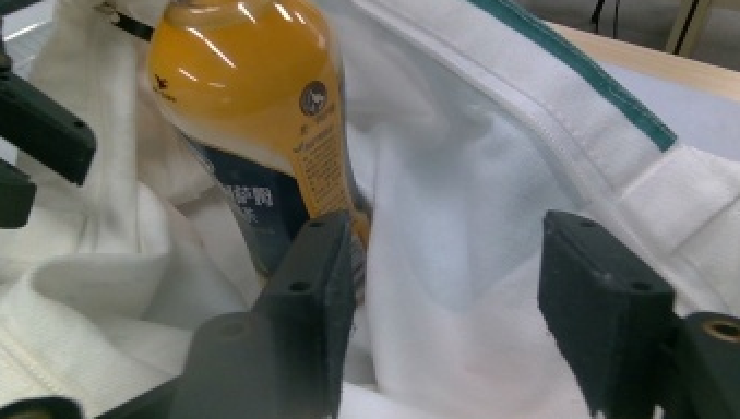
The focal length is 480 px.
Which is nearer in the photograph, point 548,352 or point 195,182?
point 548,352

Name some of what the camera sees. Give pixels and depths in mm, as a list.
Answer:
- bottle (247, 97): 136 mm

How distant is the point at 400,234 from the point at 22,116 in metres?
0.141

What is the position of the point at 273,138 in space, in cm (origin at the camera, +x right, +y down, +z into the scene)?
(-2.8, -2.1, 14.4)

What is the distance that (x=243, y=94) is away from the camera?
136mm

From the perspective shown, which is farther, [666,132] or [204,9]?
[666,132]

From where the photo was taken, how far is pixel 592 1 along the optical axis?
5.550 ft

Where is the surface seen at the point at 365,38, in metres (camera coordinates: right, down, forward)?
(-0.002, -0.083, 0.231)

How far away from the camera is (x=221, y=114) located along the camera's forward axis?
137 millimetres

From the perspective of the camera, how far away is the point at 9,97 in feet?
0.561

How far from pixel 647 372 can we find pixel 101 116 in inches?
9.28

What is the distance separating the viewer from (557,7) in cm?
170.0

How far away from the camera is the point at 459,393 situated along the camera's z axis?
0.166 meters

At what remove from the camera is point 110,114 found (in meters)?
0.226

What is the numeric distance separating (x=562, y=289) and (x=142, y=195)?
0.624 ft

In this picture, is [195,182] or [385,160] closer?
[385,160]

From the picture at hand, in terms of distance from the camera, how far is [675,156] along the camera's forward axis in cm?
14.9

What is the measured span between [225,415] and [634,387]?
0.195 ft
